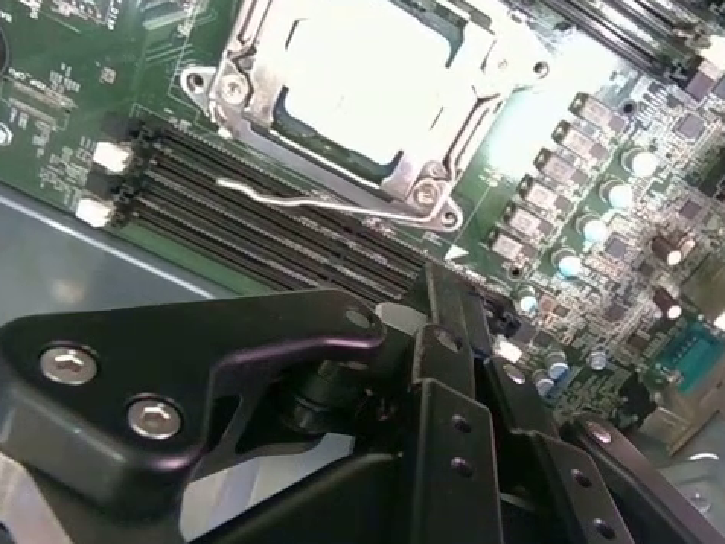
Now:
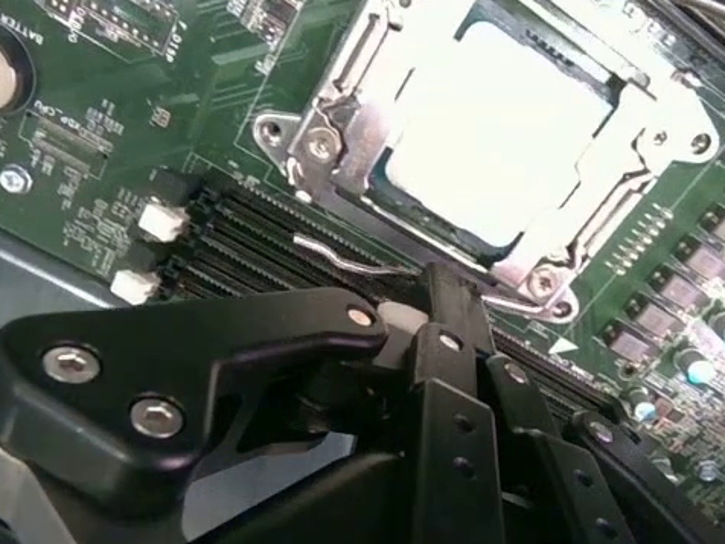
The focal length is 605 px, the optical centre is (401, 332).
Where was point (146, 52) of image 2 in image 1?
[92, 23]
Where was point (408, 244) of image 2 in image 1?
[314, 169]
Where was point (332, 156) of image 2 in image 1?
[243, 96]
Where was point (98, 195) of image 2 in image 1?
[65, 144]
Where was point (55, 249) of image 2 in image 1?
[34, 190]
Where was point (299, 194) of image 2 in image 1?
[221, 131]
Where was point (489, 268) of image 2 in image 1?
[380, 185]
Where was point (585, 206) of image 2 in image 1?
[451, 126]
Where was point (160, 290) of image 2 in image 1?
[117, 215]
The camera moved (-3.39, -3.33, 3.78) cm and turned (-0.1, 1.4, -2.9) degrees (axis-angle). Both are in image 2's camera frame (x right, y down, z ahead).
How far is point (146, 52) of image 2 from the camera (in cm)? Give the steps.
Match in image 1: (92, 23)
Lens distortion: small
With the camera's turn undone = (92, 23) rotated by (0.1, -1.4, 2.9) degrees = (89, 2)
Disparity in x = 89 - 146 = -57 px
Pixels from centre = 89 - 401 = -312 px
Depth = (focal length × move right - pixels from centre × move ahead) / disparity = (605 × (-3.39) - (-312) × 3.78) / (-57) = (-2050.95 - (-1179.36)) / (-57) = -871.59 / (-57) = 15.3 cm
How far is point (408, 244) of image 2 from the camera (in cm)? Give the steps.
Match in image 1: (314, 169)
Lens distortion: small
With the camera's turn undone = (314, 169) rotated by (0.1, -1.4, 2.9) degrees = (307, 163)
Disparity in x = 307 - 408 = -101 px
Pixels from centre = 307 - 401 = -94 px
Depth = (focal length × move right - pixels from centre × move ahead) / disparity = (605 × (-3.39) - (-94) × 3.78) / (-101) = (-2050.95 - (-355.32)) / (-101) = -1695.63 / (-101) = 16.8 cm
